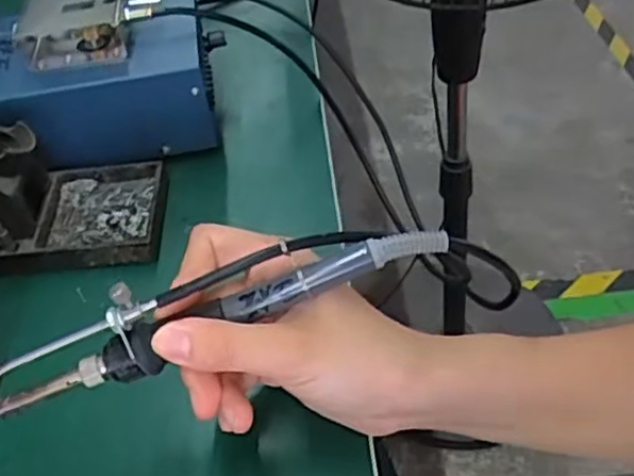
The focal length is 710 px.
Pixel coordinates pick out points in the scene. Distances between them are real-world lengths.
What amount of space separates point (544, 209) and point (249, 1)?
40.08 inches

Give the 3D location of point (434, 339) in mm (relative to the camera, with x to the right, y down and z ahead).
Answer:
(51, 44, 317)

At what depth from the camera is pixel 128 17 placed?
1.512 ft

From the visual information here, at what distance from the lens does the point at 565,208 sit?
147.2 centimetres

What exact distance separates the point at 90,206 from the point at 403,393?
0.807 ft

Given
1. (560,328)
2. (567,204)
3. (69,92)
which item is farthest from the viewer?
(567,204)

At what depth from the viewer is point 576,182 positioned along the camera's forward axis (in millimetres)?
1525

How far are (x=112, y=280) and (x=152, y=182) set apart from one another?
74 mm

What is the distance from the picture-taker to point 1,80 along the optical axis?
43.8 centimetres

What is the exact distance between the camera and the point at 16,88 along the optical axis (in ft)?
1.416

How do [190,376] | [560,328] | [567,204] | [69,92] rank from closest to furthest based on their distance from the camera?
[190,376]
[69,92]
[560,328]
[567,204]

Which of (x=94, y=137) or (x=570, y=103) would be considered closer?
(x=94, y=137)

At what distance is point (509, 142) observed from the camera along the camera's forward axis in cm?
168.4

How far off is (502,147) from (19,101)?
1.395m

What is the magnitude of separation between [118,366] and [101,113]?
207 millimetres

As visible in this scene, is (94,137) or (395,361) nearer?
(395,361)

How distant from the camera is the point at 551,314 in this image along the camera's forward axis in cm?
128.4

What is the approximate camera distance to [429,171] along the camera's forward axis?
5.199 ft

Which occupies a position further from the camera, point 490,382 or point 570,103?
point 570,103

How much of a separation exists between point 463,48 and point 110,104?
484 millimetres

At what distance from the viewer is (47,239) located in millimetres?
421

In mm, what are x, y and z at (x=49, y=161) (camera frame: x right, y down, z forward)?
(-172, -49, 452)

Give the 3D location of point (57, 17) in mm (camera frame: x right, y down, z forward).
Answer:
(-162, -137, 435)
